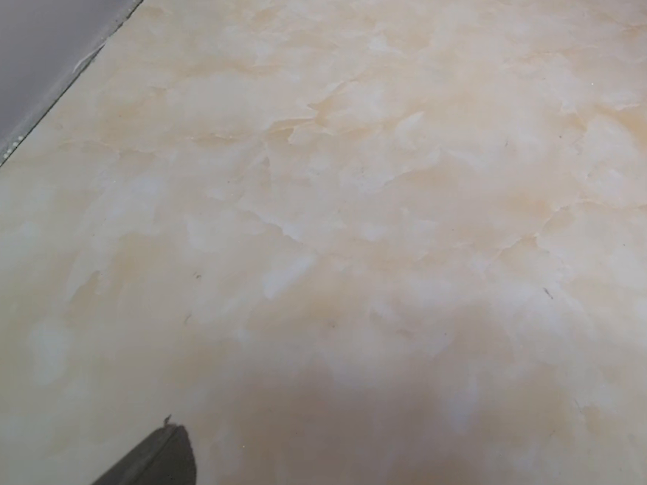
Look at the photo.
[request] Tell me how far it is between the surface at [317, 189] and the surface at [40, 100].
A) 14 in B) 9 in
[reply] B
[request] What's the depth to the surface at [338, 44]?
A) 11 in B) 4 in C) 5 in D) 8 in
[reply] A
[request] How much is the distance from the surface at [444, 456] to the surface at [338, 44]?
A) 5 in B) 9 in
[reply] B
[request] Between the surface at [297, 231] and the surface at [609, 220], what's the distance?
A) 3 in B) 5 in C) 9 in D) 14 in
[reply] B
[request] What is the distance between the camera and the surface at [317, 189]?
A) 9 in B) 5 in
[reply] A
